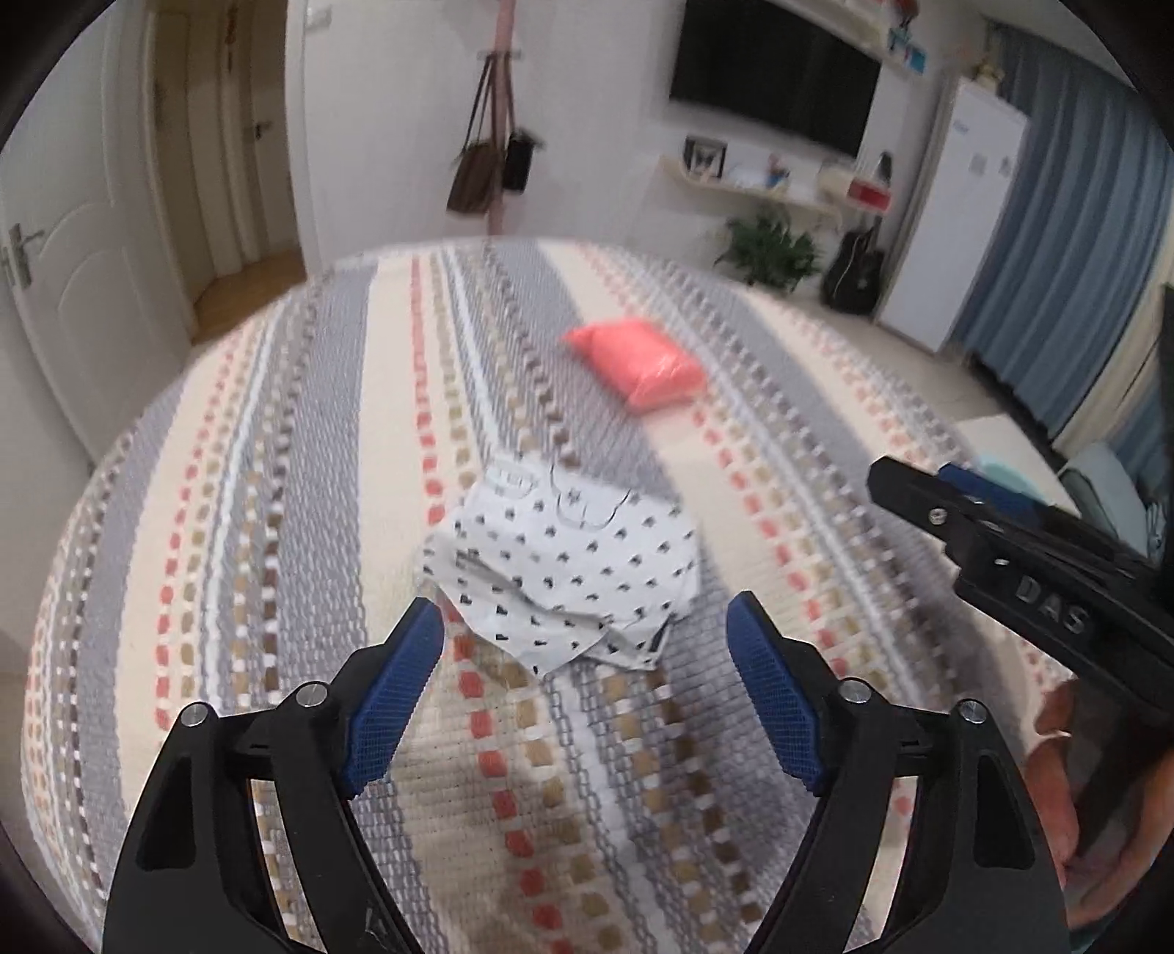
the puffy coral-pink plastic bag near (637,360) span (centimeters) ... 5.8
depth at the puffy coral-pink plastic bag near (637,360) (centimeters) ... 20.3
